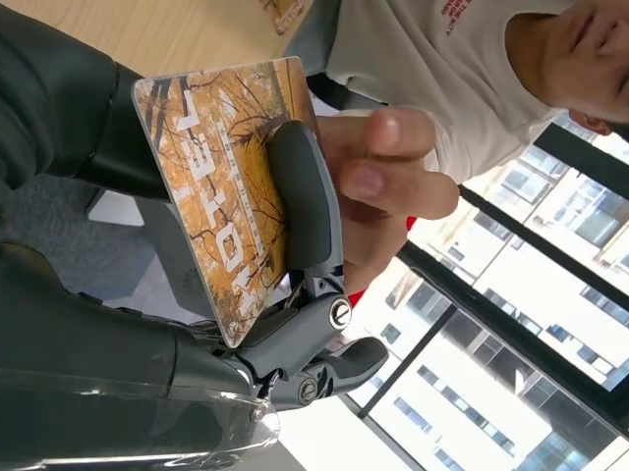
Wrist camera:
1. What's the depth of point (526, 183) in this frame?
345 cm
2. What's the depth of point (117, 40) in this frame?
42 cm
3. What's the depth of point (162, 287) in this frame?
226 cm
4. What's the depth of point (163, 53) in this frame?
47 cm
5. What's the depth of point (65, 22) in this frame?
37 cm
6. What's the depth of point (35, 217) in this frame?
139 cm
7. Need depth of point (392, 314) from the camera.
407 cm
8. What distance separates point (117, 40) from point (35, 217)?
122 cm
